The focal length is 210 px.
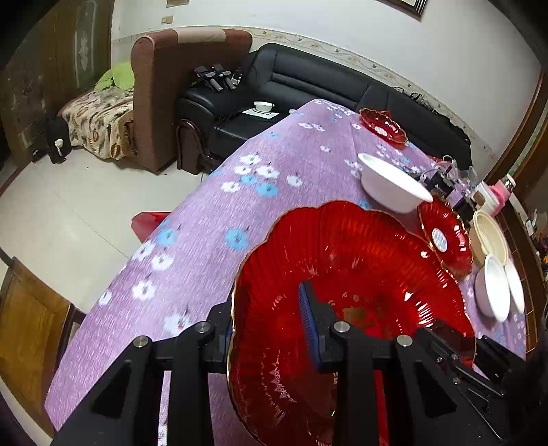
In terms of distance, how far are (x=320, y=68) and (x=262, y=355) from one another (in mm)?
1547

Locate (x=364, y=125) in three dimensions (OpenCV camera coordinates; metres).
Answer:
(0.258, -0.300, 0.504)

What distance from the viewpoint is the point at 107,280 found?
0.792 metres

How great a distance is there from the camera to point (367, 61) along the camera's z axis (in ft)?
3.467

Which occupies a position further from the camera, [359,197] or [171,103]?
[171,103]

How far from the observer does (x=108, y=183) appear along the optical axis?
3.650ft

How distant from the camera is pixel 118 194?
1.085 m

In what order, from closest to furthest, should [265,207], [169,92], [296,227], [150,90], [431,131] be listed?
[296,227], [265,207], [150,90], [169,92], [431,131]

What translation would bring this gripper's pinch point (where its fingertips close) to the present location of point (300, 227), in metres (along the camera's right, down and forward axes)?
(0.019, -0.037, 0.014)

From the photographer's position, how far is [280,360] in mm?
111

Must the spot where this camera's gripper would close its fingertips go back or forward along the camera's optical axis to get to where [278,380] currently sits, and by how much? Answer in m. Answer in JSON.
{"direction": "back", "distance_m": 0.029}

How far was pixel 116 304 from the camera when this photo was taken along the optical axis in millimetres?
129

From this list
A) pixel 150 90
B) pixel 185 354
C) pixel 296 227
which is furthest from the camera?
pixel 150 90

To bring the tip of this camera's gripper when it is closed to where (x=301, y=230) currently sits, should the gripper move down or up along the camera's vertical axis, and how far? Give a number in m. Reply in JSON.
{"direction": "up", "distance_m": 0.036}

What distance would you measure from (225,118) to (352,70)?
0.948 m

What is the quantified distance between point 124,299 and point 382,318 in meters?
0.217

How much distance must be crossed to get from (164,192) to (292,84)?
110.3 centimetres

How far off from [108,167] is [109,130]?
320mm

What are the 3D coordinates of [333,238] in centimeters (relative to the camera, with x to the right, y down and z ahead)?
(4.6, 0.5, 16.0)

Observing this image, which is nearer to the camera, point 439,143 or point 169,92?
point 169,92

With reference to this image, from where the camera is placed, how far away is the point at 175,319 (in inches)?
5.38

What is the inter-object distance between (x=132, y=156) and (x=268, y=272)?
147.7 cm

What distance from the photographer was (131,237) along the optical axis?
960 mm

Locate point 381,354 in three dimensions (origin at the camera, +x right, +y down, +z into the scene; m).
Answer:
(0.042, 0.048, 0.065)

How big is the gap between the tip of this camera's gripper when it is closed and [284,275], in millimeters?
12

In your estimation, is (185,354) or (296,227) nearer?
(185,354)

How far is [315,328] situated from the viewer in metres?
0.080
